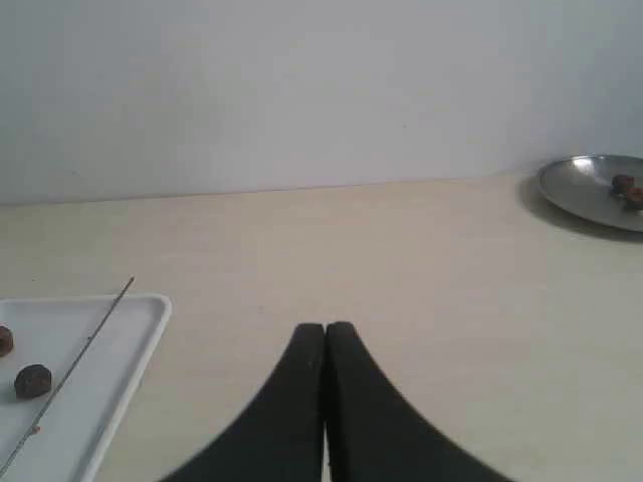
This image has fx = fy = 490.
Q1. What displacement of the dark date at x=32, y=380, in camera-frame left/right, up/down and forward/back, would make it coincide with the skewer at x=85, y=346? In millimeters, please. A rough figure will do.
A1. right: 14; up: 11; forward: 53

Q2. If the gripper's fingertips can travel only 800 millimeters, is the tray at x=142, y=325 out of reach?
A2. no

